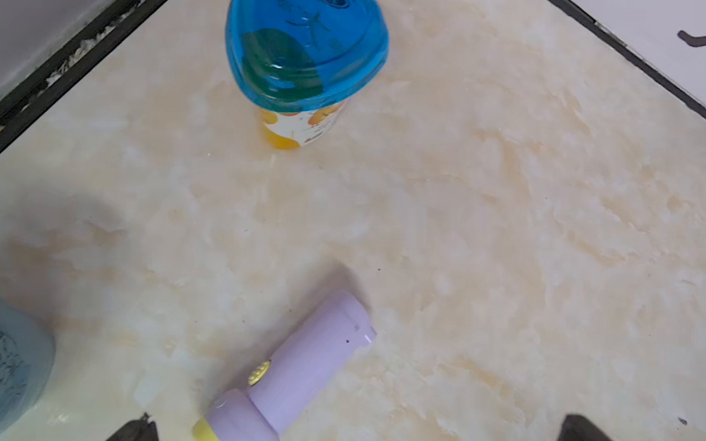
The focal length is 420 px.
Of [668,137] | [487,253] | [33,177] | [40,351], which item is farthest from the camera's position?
[668,137]

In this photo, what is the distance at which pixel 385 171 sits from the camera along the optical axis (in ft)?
1.129

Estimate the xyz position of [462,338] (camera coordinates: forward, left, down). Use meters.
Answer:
(0.320, -0.082, 0.083)

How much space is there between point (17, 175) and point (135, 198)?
0.252ft

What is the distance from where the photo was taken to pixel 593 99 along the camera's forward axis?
1.370 ft

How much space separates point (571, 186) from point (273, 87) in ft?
0.946

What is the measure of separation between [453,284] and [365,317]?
0.088 m

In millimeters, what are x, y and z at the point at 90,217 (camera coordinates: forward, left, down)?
(286, 180, -3)

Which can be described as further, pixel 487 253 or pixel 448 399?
pixel 487 253

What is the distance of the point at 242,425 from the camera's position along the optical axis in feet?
0.771

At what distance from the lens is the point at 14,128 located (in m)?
0.297

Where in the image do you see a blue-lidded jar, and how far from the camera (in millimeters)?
(305, 35), 233 millimeters

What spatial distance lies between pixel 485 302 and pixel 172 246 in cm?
23.7

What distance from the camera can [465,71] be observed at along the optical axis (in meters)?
0.392

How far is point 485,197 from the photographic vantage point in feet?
1.177

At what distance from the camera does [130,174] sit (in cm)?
29.9

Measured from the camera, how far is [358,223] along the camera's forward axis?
32.7 cm

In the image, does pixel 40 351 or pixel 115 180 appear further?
pixel 115 180
